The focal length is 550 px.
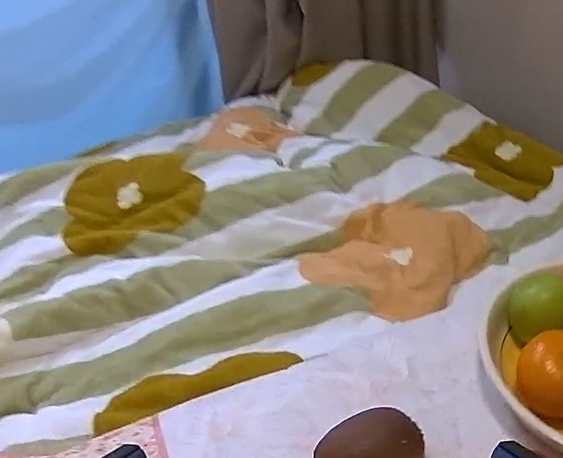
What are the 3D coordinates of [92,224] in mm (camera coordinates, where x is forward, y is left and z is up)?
(917, 326, 15)

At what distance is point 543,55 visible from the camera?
1165 millimetres

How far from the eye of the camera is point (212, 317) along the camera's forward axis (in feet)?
2.33

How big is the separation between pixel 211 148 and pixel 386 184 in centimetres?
38.3

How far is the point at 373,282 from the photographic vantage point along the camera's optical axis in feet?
2.45

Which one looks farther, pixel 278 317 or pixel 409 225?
pixel 409 225

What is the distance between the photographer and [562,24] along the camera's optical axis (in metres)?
1.07

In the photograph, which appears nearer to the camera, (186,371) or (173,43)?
(186,371)

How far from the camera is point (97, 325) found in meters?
0.74

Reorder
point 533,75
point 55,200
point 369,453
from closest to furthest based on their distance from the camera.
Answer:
point 369,453
point 55,200
point 533,75

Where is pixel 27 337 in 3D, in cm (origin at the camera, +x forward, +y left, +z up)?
(71.1, 36.0, -14.0)

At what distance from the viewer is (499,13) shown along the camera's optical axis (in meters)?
1.24

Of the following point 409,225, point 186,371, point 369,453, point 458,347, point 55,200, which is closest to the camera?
point 369,453

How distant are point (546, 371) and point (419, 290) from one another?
1.363 feet

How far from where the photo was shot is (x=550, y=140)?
4.066ft

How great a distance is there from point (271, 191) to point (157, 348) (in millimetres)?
324

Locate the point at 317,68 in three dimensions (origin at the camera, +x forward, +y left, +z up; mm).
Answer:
(1267, -78, 381)

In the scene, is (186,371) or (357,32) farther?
(357,32)

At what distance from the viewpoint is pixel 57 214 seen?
0.95m

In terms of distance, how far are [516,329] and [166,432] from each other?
0.26m

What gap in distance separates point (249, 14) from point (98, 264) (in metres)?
0.73

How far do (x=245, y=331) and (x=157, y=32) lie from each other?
101.5 cm

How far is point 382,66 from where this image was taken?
3.949ft
